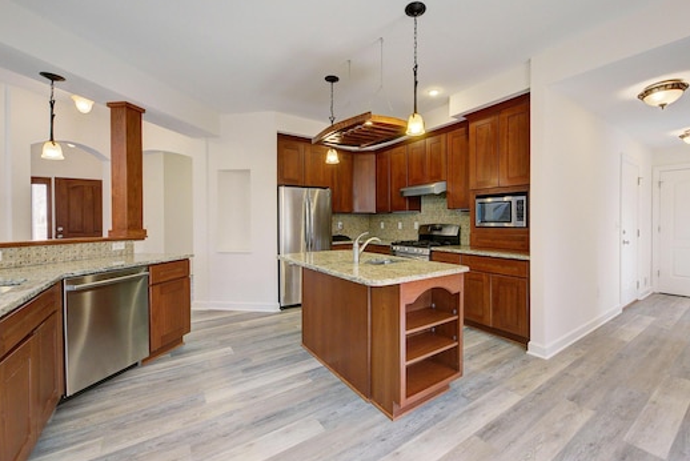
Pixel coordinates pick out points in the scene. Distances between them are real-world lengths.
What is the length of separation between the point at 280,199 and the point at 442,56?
2782 mm

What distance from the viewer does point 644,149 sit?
15.1 feet

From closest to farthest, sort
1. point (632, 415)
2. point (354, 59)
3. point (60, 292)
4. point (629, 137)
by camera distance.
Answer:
point (632, 415), point (60, 292), point (354, 59), point (629, 137)

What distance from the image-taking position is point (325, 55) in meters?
2.89

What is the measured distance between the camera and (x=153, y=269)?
299cm

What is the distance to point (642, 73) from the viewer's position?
2411mm

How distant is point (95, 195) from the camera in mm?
6594

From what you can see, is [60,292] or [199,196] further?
[199,196]

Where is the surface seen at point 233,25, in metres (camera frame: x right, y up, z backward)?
(-0.84, 1.58, -2.51)

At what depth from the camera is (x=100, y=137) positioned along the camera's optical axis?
5140 millimetres

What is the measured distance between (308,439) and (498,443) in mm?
1108

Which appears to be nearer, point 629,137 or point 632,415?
point 632,415

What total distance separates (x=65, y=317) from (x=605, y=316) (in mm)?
5233

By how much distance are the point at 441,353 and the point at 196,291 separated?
3745 mm

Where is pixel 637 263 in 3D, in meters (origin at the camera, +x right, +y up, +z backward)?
(4.48, -0.50, -4.48)

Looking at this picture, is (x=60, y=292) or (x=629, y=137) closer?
(x=60, y=292)

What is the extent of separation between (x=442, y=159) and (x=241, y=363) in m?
3.40

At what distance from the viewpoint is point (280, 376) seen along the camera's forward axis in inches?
106

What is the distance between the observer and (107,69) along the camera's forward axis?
2981 millimetres

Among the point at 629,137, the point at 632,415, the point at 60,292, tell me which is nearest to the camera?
the point at 632,415

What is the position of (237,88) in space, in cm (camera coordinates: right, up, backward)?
(-120, 162, -373)

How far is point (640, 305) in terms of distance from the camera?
167 inches

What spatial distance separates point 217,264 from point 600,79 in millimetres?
4868
